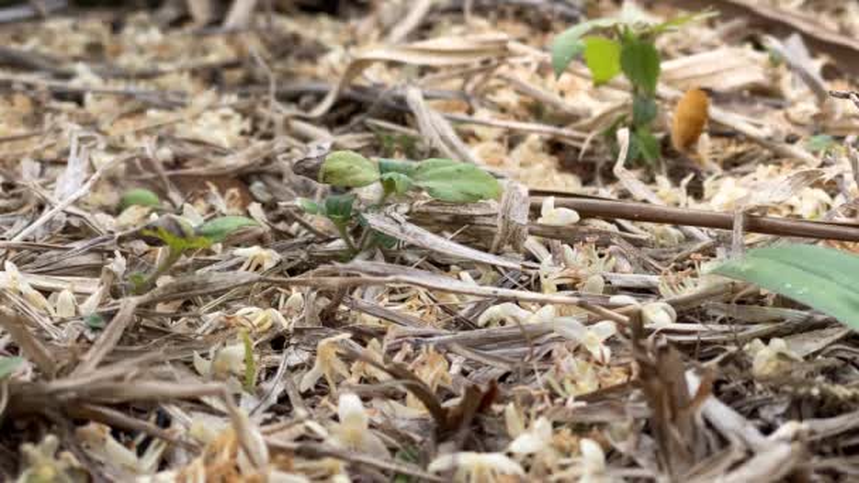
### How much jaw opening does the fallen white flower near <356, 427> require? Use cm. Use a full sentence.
The width of the fallen white flower near <356, 427> is 1.1 cm.

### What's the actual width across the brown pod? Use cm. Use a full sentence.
The span of the brown pod from edge to edge is 1.2 cm.

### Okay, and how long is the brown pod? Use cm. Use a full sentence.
The span of the brown pod along its longest direction is 2.5 cm.

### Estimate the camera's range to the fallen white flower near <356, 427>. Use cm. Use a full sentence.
The fallen white flower near <356, 427> sits 38.1 cm from the camera.

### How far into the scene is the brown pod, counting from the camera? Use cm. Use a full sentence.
Along the camera's viewing axis, the brown pod is 57.3 cm out.

